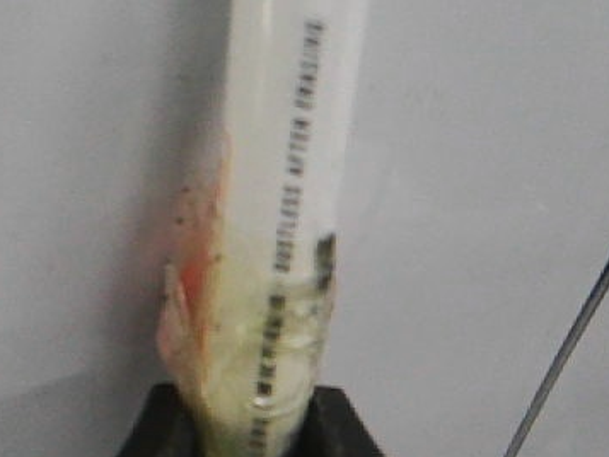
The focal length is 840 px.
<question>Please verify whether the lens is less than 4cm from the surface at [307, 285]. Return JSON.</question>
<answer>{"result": false}</answer>
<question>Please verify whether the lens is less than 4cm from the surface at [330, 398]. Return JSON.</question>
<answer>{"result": false}</answer>
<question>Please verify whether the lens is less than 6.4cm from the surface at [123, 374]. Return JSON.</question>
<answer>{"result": false}</answer>
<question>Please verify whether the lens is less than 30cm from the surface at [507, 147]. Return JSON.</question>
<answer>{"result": true}</answer>
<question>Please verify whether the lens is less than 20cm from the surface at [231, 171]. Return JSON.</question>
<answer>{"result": true}</answer>
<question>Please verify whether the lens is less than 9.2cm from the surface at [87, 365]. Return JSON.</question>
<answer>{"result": false}</answer>
